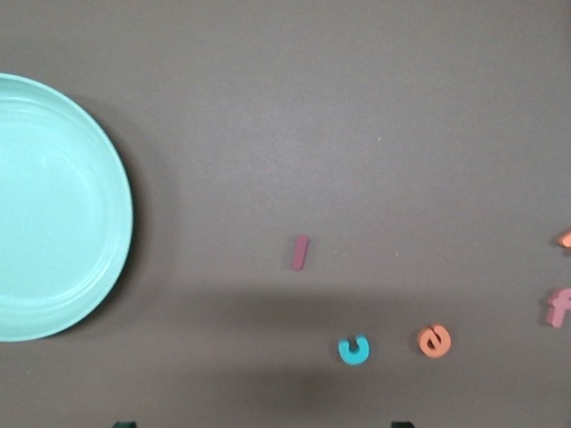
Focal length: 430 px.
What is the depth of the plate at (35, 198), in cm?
32.0
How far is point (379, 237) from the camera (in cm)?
34.5
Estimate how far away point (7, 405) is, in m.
0.359
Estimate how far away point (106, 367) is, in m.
0.356
